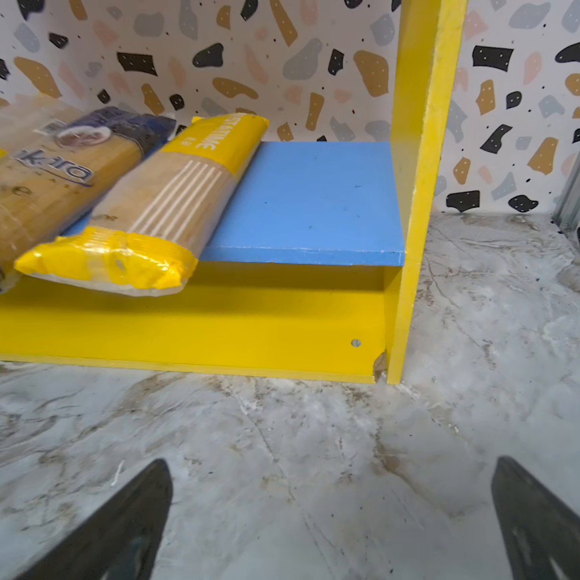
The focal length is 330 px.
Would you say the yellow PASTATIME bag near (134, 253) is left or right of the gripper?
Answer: Left.
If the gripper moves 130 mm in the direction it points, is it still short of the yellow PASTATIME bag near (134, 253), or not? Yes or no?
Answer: No.
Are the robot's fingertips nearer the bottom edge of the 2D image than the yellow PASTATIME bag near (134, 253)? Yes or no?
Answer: Yes.
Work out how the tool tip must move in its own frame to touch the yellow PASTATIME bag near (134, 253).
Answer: 104 mm left, then 24 mm up, then 103 mm forward.
